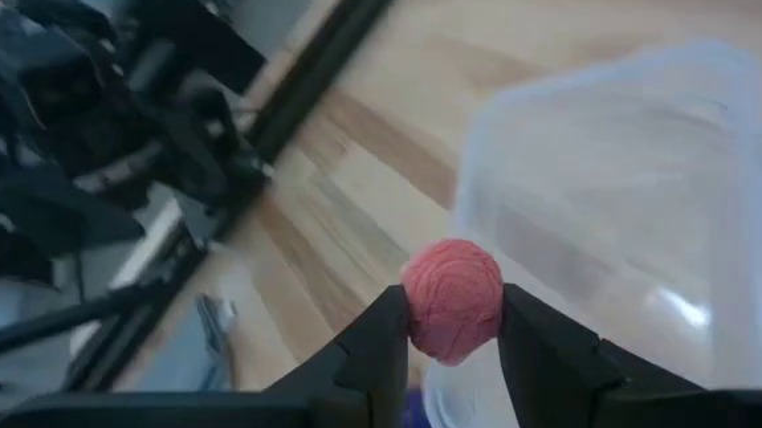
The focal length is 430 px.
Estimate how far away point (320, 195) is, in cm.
42.7
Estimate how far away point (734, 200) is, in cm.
22.3
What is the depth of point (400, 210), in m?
0.356
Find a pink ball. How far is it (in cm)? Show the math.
Location: (452, 281)
Opposite edges: (445, 241), (464, 358)
Span in the image = √((464 − 445)² + (358 − 241)²) = 119 px
Real span ≈ 2.9 cm
Distance = focal length × real span / span in the image = 430 × 2.9 / 119 = 10.5 cm
